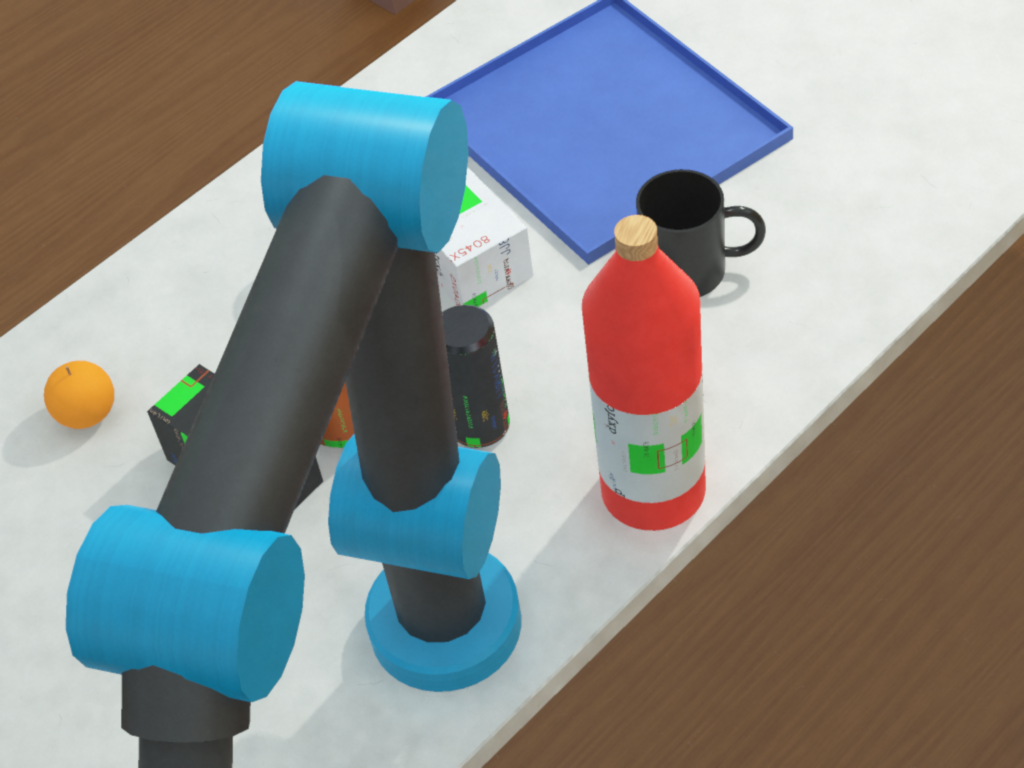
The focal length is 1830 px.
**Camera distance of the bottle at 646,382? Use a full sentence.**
The picture puts the bottle at 646,382 at a depth of 1.36 m.

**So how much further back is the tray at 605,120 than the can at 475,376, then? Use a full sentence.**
The extra depth of the tray at 605,120 over the can at 475,376 is 0.32 m.

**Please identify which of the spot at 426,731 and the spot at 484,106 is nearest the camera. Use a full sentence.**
Comparing how far the spot at 426,731 and the spot at 484,106 are from the camera, the nearer is the spot at 426,731.

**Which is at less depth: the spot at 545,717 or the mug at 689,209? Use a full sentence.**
Between the mug at 689,209 and the spot at 545,717, the nearer to the camera turns out to be the mug at 689,209.

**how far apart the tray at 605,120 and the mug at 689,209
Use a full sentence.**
The distance separating the tray at 605,120 and the mug at 689,209 is roughly 0.19 m.

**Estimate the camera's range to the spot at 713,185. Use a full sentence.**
The estimated depth of the spot at 713,185 from the camera is 1.63 m.

